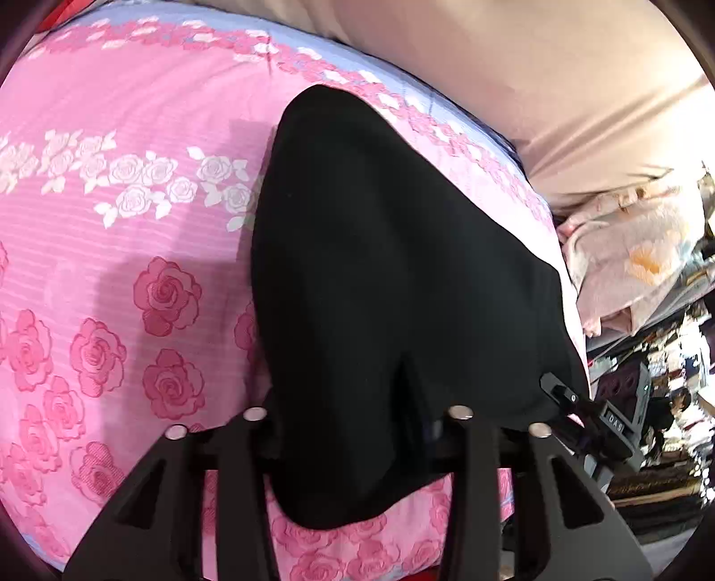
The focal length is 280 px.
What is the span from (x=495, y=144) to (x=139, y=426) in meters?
0.713

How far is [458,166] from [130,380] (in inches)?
16.87

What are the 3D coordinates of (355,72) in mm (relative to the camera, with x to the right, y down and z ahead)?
(-2, -325, 318)

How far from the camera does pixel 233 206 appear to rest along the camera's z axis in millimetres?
146

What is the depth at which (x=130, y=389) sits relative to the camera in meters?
0.084

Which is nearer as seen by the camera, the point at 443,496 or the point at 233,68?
the point at 443,496

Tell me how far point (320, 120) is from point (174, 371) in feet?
0.598

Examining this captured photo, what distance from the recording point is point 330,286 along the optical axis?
0.122m

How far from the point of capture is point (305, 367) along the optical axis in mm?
103

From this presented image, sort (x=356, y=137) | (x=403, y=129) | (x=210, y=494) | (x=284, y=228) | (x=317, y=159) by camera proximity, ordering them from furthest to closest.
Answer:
(x=403, y=129), (x=356, y=137), (x=317, y=159), (x=284, y=228), (x=210, y=494)

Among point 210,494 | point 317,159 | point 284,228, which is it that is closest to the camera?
point 210,494

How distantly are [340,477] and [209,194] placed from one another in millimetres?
160

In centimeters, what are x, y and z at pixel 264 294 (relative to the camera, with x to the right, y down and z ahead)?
(-4.2, 0.2, 12.0)

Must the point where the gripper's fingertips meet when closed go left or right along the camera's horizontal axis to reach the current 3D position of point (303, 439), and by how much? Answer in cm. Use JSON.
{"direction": "left", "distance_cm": 1.9}

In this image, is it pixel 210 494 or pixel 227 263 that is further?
pixel 227 263

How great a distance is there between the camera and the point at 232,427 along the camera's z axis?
0.069m

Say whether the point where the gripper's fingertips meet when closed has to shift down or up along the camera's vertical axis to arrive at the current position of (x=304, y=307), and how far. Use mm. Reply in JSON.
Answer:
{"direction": "up", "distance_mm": 27}

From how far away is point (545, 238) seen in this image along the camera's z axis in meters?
0.500

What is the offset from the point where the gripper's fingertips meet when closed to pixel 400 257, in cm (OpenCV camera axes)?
(2.5, -5.3, 2.3)

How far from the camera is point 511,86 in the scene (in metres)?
0.322

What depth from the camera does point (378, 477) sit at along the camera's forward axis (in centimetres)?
9.2

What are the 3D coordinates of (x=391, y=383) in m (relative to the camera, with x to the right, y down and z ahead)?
(0.016, 0.042, 0.117)

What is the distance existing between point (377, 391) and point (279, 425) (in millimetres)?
47

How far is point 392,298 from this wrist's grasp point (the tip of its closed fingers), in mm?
37

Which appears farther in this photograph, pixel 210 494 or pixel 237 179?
pixel 237 179

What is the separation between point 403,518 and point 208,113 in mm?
315

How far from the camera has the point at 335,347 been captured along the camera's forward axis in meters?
0.110
